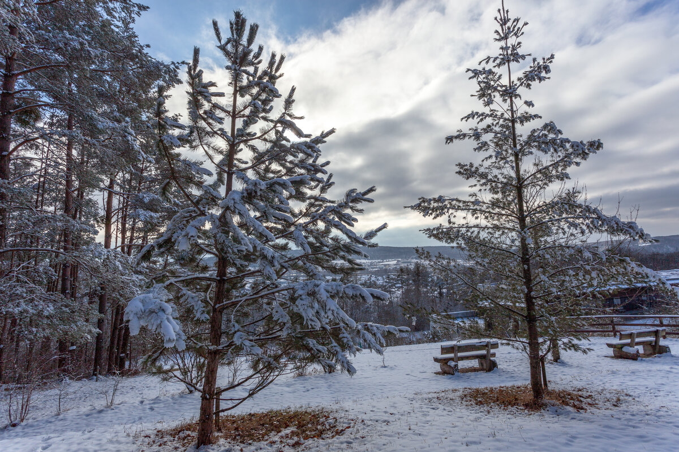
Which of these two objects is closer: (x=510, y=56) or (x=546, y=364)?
(x=510, y=56)

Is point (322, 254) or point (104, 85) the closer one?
point (322, 254)

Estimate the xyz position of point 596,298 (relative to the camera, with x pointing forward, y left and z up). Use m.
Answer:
(6.42, -5.55, -1.56)

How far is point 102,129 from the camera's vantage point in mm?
6680

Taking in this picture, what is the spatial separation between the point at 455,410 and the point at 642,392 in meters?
4.50

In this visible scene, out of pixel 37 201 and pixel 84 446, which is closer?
pixel 84 446

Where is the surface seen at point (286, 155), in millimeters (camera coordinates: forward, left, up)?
(5652, 1004, 1348)

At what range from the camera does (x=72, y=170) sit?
7.66 meters

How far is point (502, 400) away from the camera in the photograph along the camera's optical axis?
6938 millimetres

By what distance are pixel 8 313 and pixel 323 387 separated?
29.5ft

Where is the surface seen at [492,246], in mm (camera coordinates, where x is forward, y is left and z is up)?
(6641, -3414, -448)

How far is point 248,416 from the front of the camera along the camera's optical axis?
25.0 feet

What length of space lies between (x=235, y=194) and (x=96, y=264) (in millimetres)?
5832

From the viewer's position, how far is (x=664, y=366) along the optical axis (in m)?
9.07

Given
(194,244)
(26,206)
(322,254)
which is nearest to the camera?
(194,244)

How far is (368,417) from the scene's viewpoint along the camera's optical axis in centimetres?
665

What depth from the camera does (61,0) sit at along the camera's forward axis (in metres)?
6.56

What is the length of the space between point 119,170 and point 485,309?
10.3 meters

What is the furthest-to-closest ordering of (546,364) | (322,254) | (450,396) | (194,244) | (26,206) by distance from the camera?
(546,364)
(450,396)
(26,206)
(322,254)
(194,244)

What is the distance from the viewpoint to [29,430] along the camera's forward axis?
6.81 meters

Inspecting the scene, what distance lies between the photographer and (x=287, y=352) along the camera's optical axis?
15.7 feet

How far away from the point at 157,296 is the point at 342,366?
251 cm

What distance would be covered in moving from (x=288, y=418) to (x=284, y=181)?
19.8 ft
